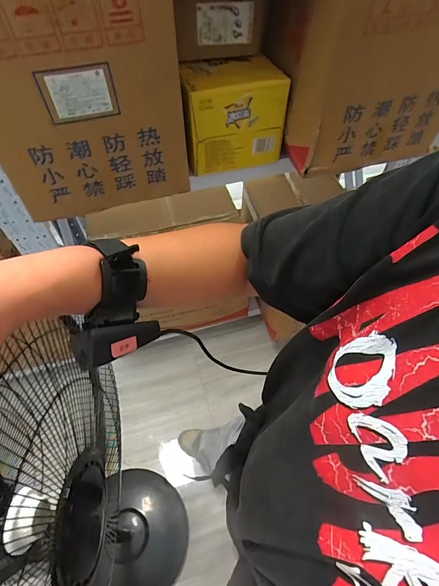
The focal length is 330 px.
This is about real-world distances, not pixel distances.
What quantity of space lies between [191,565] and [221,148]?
1.33m

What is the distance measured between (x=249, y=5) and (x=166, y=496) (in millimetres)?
1488

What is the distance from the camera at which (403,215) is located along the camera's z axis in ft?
0.76

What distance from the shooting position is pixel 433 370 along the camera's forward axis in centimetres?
19.3

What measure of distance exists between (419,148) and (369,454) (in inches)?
39.30

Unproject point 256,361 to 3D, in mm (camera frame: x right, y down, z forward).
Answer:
(173, 323, 1558)

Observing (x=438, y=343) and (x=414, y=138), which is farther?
(x=414, y=138)

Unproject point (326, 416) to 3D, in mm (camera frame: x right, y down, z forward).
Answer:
(84, 97, 261)

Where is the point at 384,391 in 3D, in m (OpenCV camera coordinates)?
(0.107, 0.064, 0.215)

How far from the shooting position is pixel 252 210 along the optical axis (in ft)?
4.64

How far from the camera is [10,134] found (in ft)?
2.06

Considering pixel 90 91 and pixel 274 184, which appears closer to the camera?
pixel 90 91

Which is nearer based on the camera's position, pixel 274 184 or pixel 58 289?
pixel 58 289

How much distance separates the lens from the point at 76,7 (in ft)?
1.68

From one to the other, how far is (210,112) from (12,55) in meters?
0.39

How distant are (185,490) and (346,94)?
4.726ft

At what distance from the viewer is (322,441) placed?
0.882ft

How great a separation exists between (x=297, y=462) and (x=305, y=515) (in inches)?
1.55

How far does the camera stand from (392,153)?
3.016ft

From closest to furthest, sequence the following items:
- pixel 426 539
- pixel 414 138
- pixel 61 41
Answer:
pixel 426 539, pixel 61 41, pixel 414 138

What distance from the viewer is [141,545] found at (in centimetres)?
113.2

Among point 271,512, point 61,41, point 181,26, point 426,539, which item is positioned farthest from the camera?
point 181,26

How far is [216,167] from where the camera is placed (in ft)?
2.87
